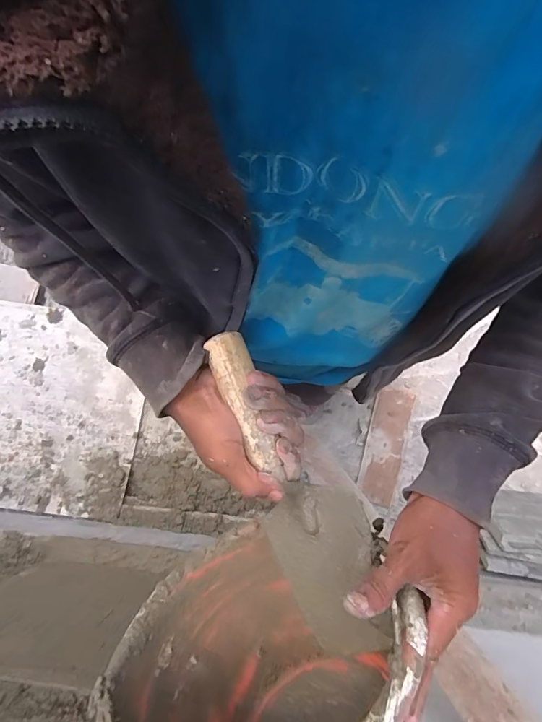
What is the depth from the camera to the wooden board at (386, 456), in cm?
128.0
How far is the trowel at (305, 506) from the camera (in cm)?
36.0
